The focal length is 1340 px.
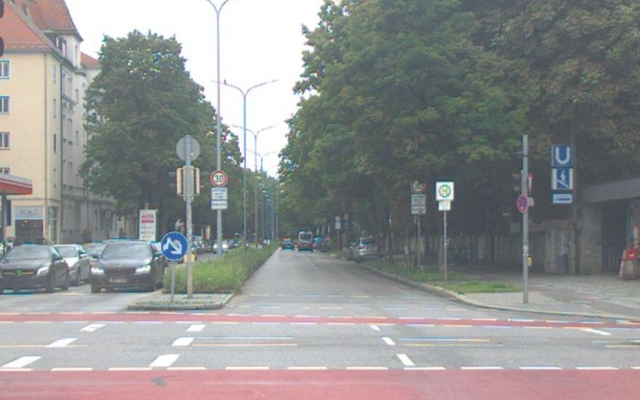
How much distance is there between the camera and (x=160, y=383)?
1391cm

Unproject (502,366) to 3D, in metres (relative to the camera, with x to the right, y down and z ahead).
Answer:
(2.16, 1.88, 15.82)

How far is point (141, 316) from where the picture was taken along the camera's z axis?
25249 millimetres

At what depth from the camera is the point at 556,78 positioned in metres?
46.2

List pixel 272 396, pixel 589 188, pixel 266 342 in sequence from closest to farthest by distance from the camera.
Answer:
pixel 272 396 < pixel 266 342 < pixel 589 188

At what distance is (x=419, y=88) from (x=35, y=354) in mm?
31310

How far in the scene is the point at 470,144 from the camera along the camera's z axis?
46.2m

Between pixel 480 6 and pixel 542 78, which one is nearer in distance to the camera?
pixel 542 78

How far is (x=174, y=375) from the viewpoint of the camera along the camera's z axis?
588 inches

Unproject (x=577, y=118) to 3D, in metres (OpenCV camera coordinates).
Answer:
(9.20, -2.76, 47.75)

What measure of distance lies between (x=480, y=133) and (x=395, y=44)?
7111 mm

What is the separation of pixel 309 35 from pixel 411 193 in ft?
70.1

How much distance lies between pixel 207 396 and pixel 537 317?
14.1 metres

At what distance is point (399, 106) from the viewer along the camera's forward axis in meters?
46.5

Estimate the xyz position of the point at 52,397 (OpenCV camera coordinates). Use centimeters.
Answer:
(-256, 180, 1276)

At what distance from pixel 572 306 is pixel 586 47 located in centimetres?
1898

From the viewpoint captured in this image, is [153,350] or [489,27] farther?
[489,27]

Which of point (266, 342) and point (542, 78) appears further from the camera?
point (542, 78)

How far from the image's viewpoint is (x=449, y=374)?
48.5ft

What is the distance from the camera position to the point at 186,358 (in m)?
17.0

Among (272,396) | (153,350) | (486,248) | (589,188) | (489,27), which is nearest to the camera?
(272,396)

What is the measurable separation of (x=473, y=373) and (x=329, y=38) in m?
58.8

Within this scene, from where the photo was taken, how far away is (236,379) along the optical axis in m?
14.3
